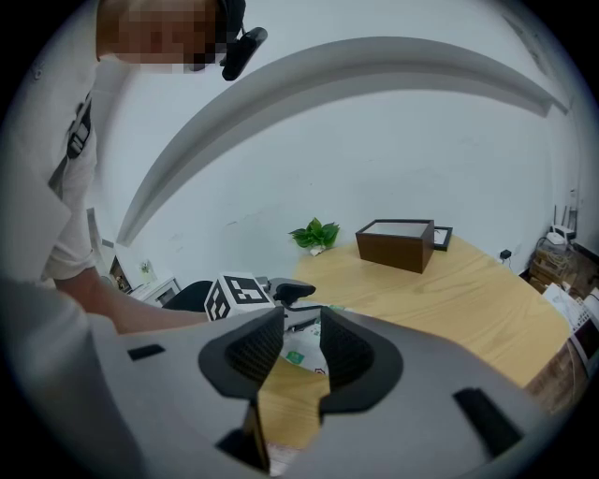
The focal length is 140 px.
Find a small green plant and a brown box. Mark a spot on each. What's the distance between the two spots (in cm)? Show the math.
Small green plant: pixel (314, 235), depth ≈ 57.8 cm
Brown box: pixel (400, 243), depth ≈ 31.8 cm
Gap in the image plane ≈ 19.8 cm
Depth gap = 57.8 − 31.8 = 26.0 cm
Distance = √(gap in the image plane² + depth gap²) = √(19.8² + 26.0²) = 32.7 cm
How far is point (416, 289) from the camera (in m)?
0.260
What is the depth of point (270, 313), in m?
0.094
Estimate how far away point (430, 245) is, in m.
0.314
